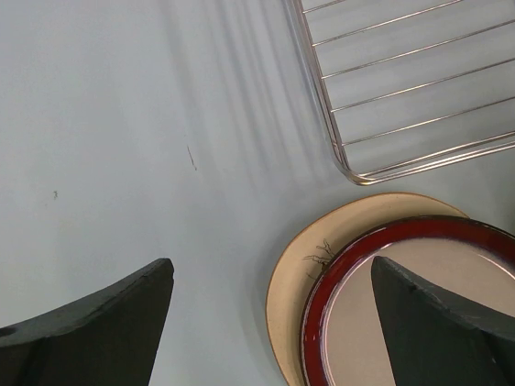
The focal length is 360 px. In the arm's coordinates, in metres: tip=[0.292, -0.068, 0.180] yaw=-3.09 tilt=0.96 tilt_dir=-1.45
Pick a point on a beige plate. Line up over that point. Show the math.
Beige plate: at (312, 249)
Where the gripper would land: (293, 257)
Error right in the image ≈ 0.015 m
Error up in the image ≈ 0.005 m
Image right, in the arm's axes = (cos(yaw), sin(yaw)) = (cos(-3.09), sin(-3.09)) = (-0.999, -0.052)
Image up, in the arm's axes = (-sin(yaw), cos(yaw)) = (0.052, -0.999)
Move = error right * image right + error up * image up = 0.015 * (-0.999, -0.052) + 0.005 * (0.052, -0.999) = (-0.015, -0.006) m
Goal = tip + move = (0.292, -0.068) + (-0.015, -0.006) = (0.277, -0.074) m
Length of the move = sqrt((-0.015)^2 + (-0.006)^2) = 0.016 m
Lined up already (within 0.02 m)? 0.016 < 0.02, so yes
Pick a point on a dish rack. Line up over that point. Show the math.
Dish rack: at (456, 82)
Where the gripper would land: (293, 257)
Error right in the image ≈ 0.143 m
Error up in the image ≈ 0.148 m
Image right, in the arm's axes = (cos(yaw), sin(yaw)) = (cos(-3.09), sin(-3.09)) = (-0.999, -0.052)
Image up, in the arm's axes = (-sin(yaw), cos(yaw)) = (0.052, -0.999)
Move = error right * image right + error up * image up = 0.143 * (-0.999, -0.052) + 0.148 * (0.052, -0.999) = (-0.135, -0.155) m
Goal = tip + move = (0.292, -0.068) + (-0.135, -0.155) = (0.157, -0.223) m
Length of the move = sqrt((-0.135)^2 + (-0.155)^2) = 0.206 m
Lined up already (within 0.02 m)? 0.206 >= 0.02, so no
